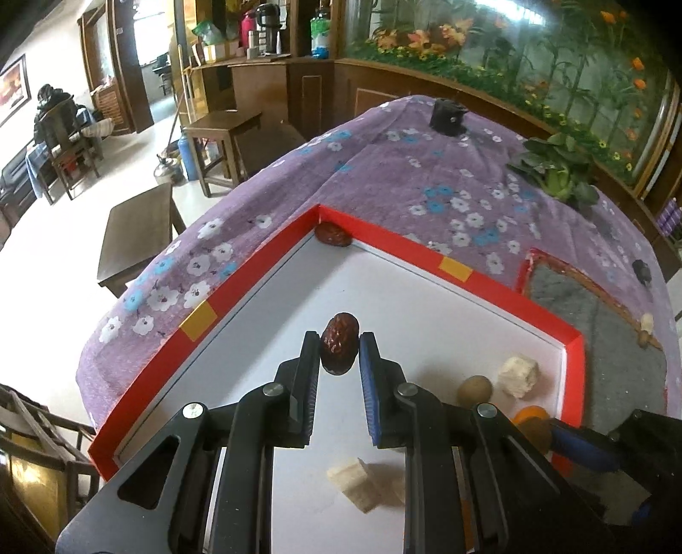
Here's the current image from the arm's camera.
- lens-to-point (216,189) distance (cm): 145.9
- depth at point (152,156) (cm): 178.7
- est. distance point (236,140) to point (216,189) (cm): 51.9
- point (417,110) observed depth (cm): 45.4
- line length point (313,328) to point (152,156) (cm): 261.2
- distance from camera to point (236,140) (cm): 103.6
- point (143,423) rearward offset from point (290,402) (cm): 4.0
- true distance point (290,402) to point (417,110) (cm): 57.6
